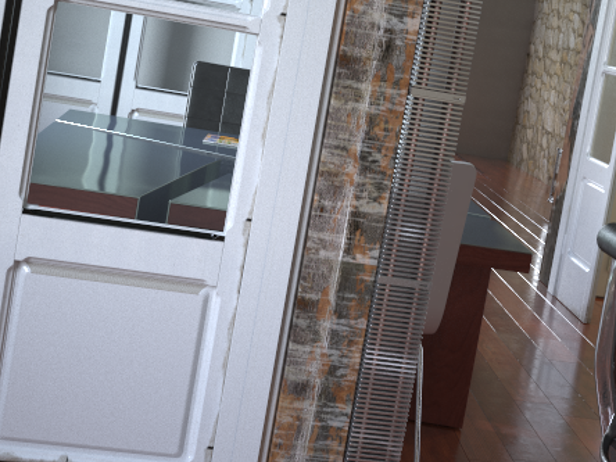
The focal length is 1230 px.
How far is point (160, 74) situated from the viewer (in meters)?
2.51

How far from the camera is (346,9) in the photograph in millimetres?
2503

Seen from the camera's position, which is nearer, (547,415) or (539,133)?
(547,415)

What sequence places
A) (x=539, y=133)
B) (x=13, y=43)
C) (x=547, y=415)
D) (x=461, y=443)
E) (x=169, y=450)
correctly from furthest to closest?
(x=539, y=133) > (x=547, y=415) > (x=461, y=443) > (x=169, y=450) > (x=13, y=43)

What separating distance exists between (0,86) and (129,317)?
1.74ft

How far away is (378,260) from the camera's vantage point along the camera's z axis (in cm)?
257

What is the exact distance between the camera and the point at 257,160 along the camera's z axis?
100.0 inches

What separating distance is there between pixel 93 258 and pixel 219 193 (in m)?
0.28

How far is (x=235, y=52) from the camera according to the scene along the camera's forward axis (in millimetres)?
2508

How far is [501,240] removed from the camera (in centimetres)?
347

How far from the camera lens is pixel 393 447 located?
2631 mm

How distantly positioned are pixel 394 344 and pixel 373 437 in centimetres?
20

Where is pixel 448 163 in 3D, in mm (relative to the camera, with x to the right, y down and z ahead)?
(289, -139, 2517)

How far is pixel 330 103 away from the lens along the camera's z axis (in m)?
2.52

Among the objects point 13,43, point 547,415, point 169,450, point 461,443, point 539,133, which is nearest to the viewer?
point 13,43

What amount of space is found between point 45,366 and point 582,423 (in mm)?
2133

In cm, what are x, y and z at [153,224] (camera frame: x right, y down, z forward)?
(-31, -2, 257)

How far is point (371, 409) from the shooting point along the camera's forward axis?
261cm

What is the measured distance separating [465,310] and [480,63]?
8.73 m

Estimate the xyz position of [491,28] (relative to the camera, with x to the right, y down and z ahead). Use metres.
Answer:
(1.84, -2.04, 12.17)

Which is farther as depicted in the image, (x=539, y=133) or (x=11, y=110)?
(x=539, y=133)

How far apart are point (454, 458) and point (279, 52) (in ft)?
5.25

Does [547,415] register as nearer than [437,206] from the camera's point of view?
No
